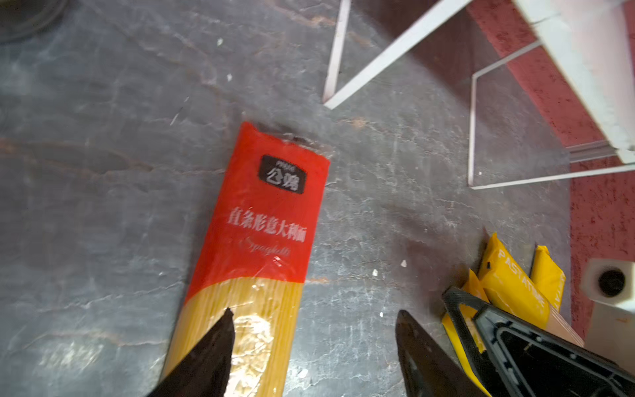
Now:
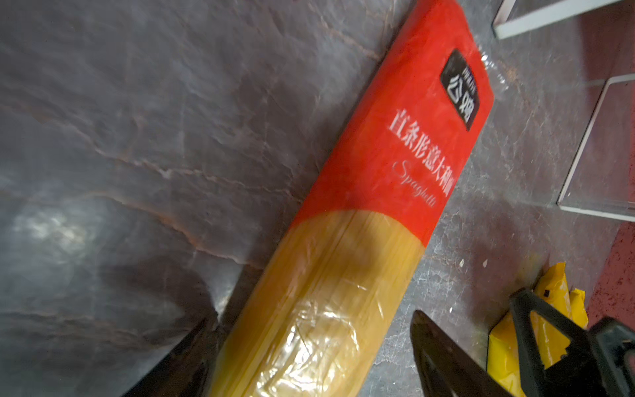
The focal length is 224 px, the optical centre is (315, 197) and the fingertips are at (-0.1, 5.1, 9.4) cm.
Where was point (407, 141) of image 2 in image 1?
[246, 224]
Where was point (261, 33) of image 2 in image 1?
[131, 199]
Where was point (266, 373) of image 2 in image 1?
out of view
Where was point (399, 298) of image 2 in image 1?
[290, 328]
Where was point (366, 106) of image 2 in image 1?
[215, 212]
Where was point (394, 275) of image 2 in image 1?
[272, 313]
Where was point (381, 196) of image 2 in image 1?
[235, 266]
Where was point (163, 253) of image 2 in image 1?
[96, 357]
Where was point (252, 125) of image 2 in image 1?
[140, 253]
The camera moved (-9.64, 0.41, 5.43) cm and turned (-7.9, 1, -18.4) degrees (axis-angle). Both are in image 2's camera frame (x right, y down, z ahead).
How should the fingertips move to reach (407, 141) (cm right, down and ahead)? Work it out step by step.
In image 1: (246, 224)
Lens distortion: small
With the camera's turn undone = (246, 224) rotated by (7.9, -1, 18.4) degrees = (242, 170)
Disparity in x = 242 - 407 = -165 px
Pixels from centre = 242 - 315 = -73 px
Depth = (focal length × move right - pixels from centre × move ahead) / disparity = (224 × (-9.64) - (-73) × 5.43) / (-165) = (-2159.36 - (-396.39)) / (-165) = -1762.97 / (-165) = 10.7 cm
Right of the camera ≈ 4.5 cm
Down from the camera ≈ -2.5 cm
Offset = (right, down, depth) - fingertips = (4.5, -2.5, 10.7) - (-0.1, 5.1, 9.4) = (4.6, -7.6, 1.3) cm
If I closed now, would that point be between the fingertips? no
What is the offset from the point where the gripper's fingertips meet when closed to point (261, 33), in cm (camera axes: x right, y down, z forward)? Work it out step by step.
In image 1: (131, 199)
Lens distortion: small
With the camera's turn undone = (131, 199) rotated by (7.9, -1, 18.4) degrees = (134, 107)
Disparity in x = 134 - 261 = -127 px
Pixels from centre = 134 - 315 = -181 px
Depth = (focal length × move right - pixels from centre × move ahead) / disparity = (224 × (-9.64) - (-181) × 5.43) / (-127) = (-2159.36 - (-982.83)) / (-127) = -1176.53 / (-127) = 9.3 cm
Right of the camera ≈ -2.2 cm
Down from the camera ≈ -6.4 cm
Offset = (right, down, depth) - fingertips = (-2.2, -6.4, 9.3) - (-0.1, 5.1, 9.4) = (-2.1, -11.5, -0.1) cm
If I closed now, would that point be between the fingertips? no
